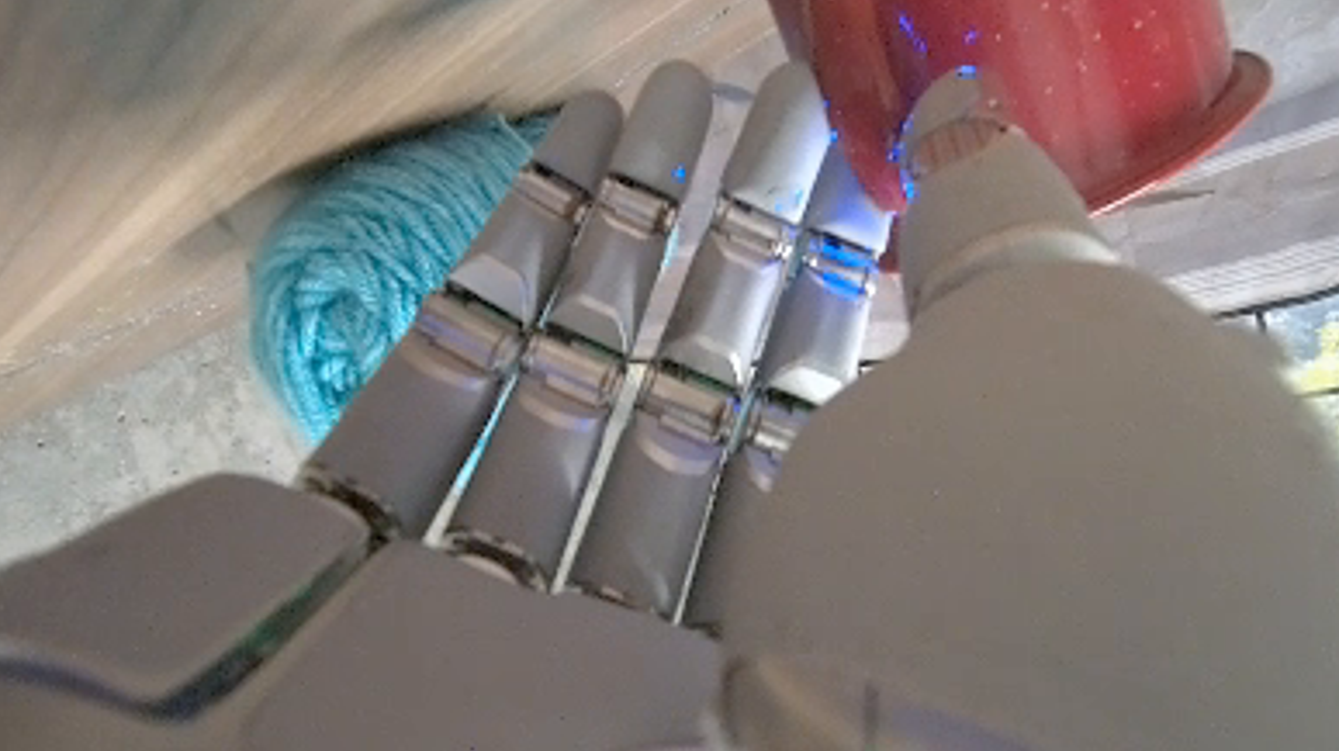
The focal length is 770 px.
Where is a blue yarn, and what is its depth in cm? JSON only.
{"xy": [361, 247], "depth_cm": 20.9}
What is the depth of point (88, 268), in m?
0.20
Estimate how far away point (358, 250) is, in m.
0.21
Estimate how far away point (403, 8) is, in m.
0.14
